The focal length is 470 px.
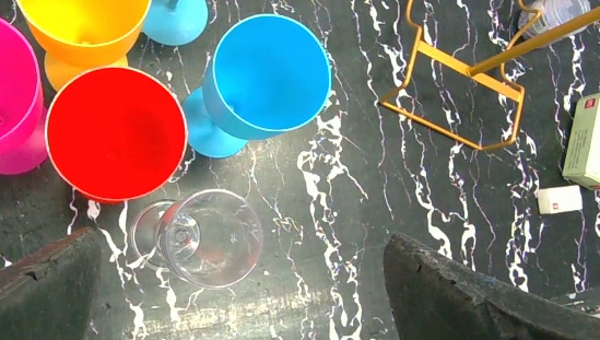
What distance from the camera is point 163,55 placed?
1.508ft

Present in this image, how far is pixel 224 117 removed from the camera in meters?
0.323

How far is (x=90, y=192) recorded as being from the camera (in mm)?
266

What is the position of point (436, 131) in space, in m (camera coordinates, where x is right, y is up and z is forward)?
(0.158, 0.044, 0.577)

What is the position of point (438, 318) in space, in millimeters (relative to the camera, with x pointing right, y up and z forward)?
(31, -34, 110)

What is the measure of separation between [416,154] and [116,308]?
0.365 metres

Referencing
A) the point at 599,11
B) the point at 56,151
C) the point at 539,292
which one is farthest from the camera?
the point at 539,292

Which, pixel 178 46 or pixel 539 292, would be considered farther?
pixel 539 292

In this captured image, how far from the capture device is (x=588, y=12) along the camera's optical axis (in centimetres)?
41.5

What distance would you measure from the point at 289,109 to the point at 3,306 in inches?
11.87

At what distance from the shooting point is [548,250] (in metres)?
0.622

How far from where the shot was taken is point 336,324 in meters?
0.497

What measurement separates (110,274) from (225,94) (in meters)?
0.195

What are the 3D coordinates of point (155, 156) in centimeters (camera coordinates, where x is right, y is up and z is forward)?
(-10.0, 0.9, 31.8)

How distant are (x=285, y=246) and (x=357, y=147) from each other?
5.43 inches

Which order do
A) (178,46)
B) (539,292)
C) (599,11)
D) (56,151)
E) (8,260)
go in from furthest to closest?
(539,292), (178,46), (599,11), (8,260), (56,151)

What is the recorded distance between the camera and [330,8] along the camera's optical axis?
1.778 feet

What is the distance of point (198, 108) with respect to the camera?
1.496ft

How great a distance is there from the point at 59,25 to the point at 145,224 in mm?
188

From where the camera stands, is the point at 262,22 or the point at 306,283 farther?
the point at 306,283

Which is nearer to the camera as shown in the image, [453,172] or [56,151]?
[56,151]

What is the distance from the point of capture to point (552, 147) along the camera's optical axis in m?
0.646

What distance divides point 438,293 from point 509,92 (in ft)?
1.646
